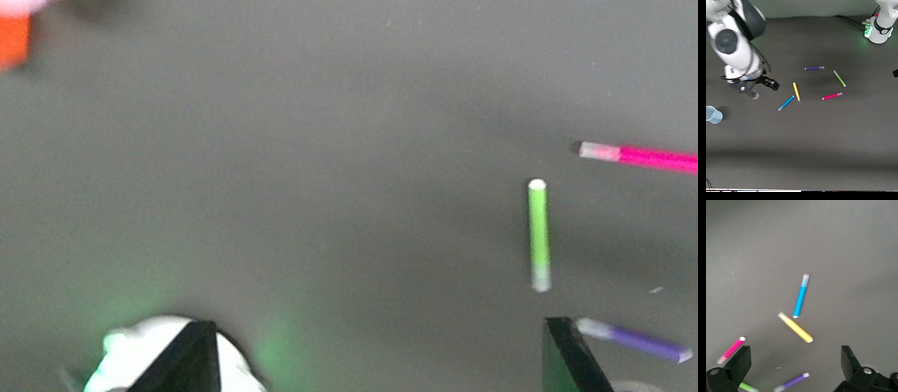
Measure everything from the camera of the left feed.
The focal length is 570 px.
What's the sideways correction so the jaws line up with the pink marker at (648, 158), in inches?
right 9.2 in

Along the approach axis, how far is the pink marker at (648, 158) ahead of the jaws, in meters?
approx. 0.384 m

